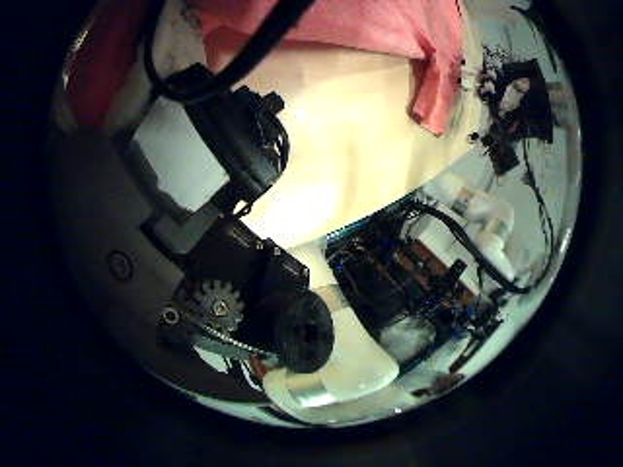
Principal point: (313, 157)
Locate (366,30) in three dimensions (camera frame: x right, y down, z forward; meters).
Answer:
(0.058, -0.139, 0.122)

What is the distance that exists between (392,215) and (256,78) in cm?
47.7

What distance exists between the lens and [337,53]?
0.429 ft

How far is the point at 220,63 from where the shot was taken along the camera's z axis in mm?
98

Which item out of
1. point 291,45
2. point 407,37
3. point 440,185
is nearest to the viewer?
point 291,45

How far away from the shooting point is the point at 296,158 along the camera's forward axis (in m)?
0.161

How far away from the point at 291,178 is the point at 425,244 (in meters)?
1.770

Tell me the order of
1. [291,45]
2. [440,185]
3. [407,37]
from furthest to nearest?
[440,185]
[407,37]
[291,45]

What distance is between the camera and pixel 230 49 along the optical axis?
0.315 feet

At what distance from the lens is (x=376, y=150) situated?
0.665ft

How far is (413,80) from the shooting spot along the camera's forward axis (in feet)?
0.589

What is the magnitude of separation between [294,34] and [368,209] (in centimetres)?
28.1

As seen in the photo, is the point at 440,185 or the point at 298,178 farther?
the point at 440,185

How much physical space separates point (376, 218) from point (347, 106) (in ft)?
1.109

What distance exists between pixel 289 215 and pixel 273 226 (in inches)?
1.14

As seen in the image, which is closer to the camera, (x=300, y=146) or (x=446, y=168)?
(x=300, y=146)

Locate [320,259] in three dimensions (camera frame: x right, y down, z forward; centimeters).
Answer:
(1.1, 17.5, 22.1)

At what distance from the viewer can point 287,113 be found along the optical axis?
0.138 m

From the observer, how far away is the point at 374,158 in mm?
207

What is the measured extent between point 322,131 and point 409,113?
0.503 feet

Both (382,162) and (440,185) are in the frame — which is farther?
(440,185)

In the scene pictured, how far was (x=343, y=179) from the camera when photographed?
0.657 ft

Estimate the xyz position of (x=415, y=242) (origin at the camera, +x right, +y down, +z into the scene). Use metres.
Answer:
(1.075, 0.895, 1.214)
